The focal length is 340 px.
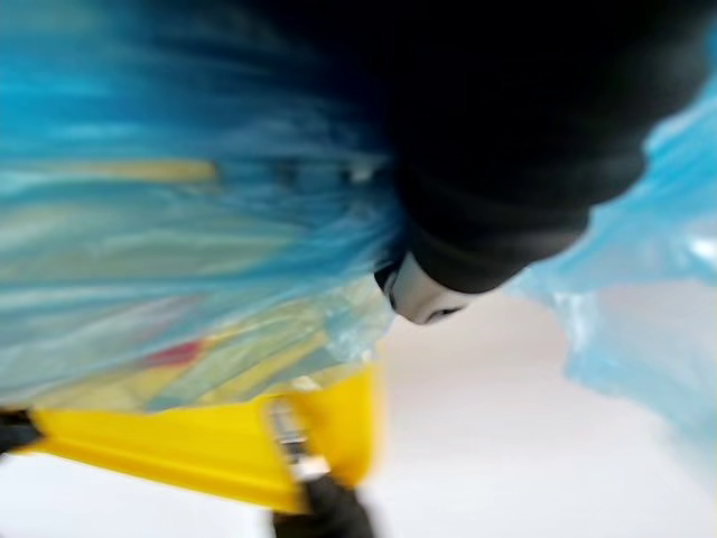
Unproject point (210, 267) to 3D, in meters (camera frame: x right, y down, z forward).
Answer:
(-0.043, -0.003, 0.093)

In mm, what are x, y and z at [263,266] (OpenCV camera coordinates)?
(-30, -4, 99)

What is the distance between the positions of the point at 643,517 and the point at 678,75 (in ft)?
1.466

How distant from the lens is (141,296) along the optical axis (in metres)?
0.093

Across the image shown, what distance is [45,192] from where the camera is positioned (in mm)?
69

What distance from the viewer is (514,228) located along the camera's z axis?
6.3 centimetres

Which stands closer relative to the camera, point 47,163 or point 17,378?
point 47,163

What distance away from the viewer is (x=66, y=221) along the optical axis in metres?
0.074

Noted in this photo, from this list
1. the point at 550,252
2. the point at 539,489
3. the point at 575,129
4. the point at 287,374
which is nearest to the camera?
the point at 575,129

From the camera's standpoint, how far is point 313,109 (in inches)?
2.83

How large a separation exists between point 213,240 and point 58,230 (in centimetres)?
3.1

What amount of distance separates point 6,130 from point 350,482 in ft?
0.655

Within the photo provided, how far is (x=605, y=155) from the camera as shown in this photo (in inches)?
2.01

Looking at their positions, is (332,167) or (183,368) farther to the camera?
(183,368)

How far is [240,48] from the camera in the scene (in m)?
0.063

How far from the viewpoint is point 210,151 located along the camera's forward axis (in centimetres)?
7.4

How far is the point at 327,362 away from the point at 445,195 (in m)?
0.128

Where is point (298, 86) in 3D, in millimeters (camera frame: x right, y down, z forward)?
(-14, -39, 69)

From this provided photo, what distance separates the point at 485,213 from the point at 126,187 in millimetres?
75

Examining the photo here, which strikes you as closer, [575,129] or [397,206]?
[575,129]

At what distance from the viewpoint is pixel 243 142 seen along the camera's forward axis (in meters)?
0.074

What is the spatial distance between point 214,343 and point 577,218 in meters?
0.139

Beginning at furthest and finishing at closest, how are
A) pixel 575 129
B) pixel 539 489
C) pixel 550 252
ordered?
pixel 539 489 > pixel 550 252 > pixel 575 129
